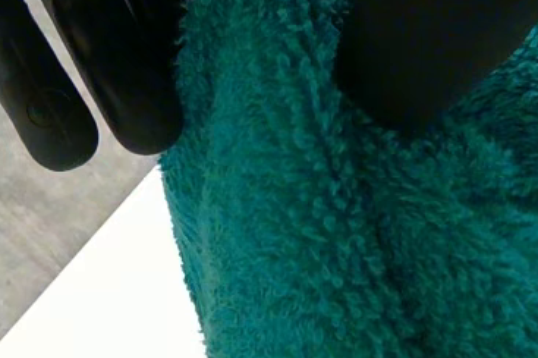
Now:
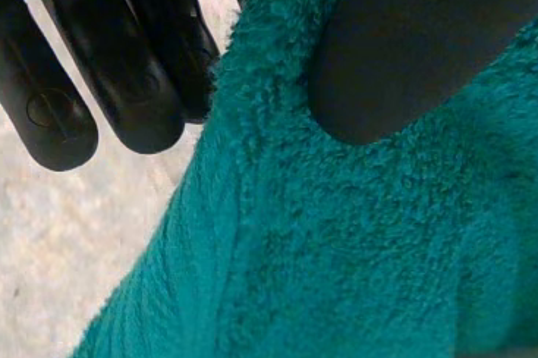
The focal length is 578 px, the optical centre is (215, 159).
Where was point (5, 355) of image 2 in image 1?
out of view
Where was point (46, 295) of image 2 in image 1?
out of view
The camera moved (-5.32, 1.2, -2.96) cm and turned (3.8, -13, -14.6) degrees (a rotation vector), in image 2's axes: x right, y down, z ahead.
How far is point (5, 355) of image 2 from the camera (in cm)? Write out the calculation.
In image 1: out of view, so can't triangulate
Depth by eye ≈ 64.1 cm
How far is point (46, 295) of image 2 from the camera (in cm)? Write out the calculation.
In image 1: out of view, so can't triangulate
Depth by eye ≈ 65.7 cm
